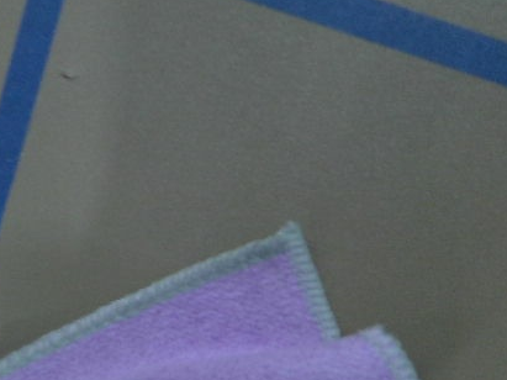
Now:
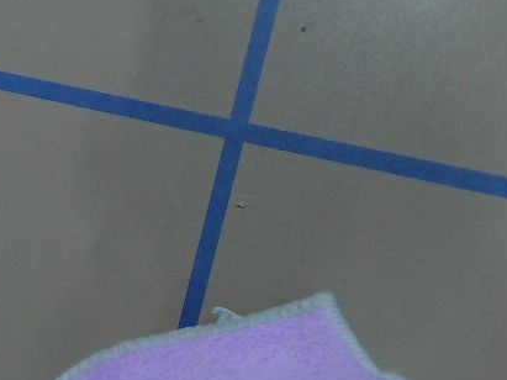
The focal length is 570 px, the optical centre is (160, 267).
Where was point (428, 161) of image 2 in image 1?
[435, 16]
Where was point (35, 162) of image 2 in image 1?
out of view
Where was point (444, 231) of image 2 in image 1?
[444, 160]
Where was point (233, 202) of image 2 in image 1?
[55, 68]
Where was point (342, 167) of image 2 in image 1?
[268, 14]
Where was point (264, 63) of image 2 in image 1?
out of view
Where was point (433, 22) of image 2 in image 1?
out of view
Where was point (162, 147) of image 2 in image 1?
out of view
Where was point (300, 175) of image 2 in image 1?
[186, 24]
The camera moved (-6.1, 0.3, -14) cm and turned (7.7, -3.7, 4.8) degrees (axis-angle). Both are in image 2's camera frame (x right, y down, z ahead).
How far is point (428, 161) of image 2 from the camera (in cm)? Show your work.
Match in image 1: (435, 16)
Lens distortion: small
Corrected for the turn = (435, 16) rotated by (-7.7, 3.7, -4.8) degrees = (448, 74)
Parallax in y = 74 - 161 = -87 px
Pixels from centre = 74 - 267 = -193 px
Depth = (focal length · move down - pixels from centre · move ahead) / parallax = (570 · 0.3 - (-193) · (-14)) / (-87) = (171 - 2702) / (-87) = -2531 / (-87) = 29.1 cm
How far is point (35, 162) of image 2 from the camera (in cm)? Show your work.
Match in image 1: out of view, so can't triangulate
Depth by eye ≈ 31.9 cm
